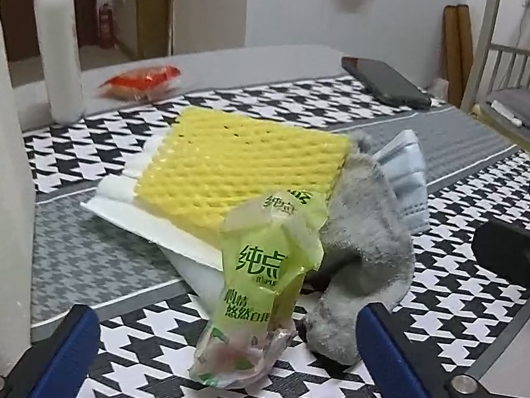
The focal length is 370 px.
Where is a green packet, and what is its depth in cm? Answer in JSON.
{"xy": [265, 269], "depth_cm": 12.6}
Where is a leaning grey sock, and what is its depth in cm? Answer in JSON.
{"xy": [363, 251], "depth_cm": 15.9}
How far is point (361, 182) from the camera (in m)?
0.174
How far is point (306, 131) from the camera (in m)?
0.198
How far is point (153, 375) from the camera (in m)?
0.152
